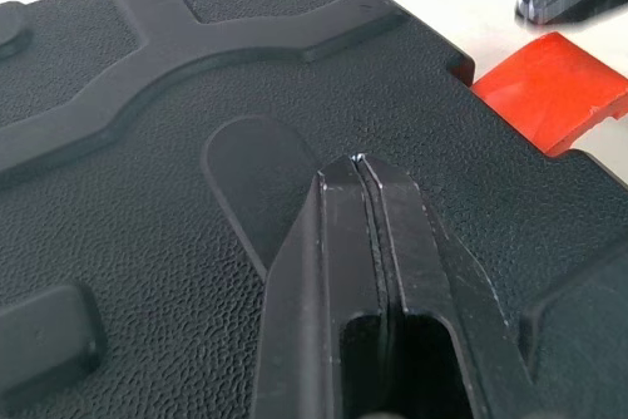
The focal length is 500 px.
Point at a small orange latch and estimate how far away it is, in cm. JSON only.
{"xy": [549, 89], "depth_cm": 13.9}
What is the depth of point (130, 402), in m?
0.076
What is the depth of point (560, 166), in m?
0.106
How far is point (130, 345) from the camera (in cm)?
8.1
